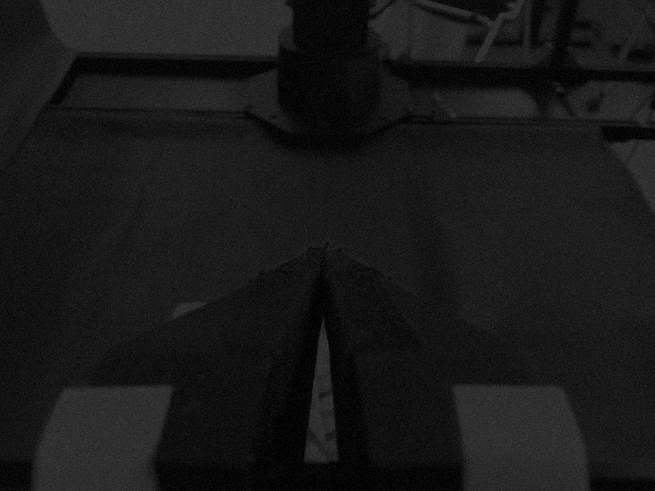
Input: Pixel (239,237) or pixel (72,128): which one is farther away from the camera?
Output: Pixel (72,128)
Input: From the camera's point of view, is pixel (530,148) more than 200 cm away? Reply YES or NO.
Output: NO
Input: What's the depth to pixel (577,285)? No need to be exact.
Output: 57 cm
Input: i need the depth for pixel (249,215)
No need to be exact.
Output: 66 cm
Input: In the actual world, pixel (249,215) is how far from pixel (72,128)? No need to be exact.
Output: 31 cm
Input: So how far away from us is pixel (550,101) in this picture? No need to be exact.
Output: 91 cm
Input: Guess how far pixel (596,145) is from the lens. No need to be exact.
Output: 81 cm
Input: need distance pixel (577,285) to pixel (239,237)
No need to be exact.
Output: 31 cm
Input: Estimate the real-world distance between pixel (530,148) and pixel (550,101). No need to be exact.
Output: 16 cm
